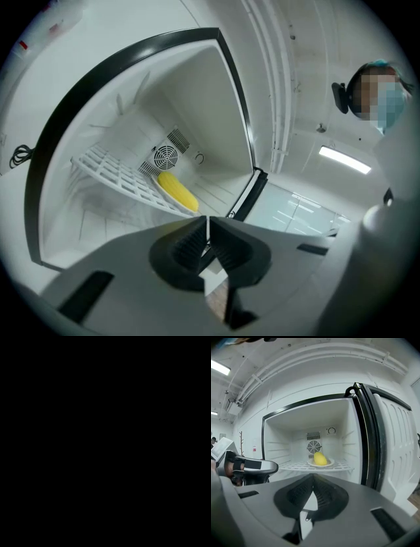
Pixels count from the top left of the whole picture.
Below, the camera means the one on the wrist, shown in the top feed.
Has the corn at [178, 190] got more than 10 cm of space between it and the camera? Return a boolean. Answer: True
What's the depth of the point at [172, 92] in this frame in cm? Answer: ~21.2 cm
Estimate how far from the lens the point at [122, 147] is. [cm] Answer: ~21.2 cm
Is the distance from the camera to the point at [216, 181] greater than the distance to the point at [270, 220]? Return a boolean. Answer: False
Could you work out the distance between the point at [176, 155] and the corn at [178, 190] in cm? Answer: ~13.7 cm
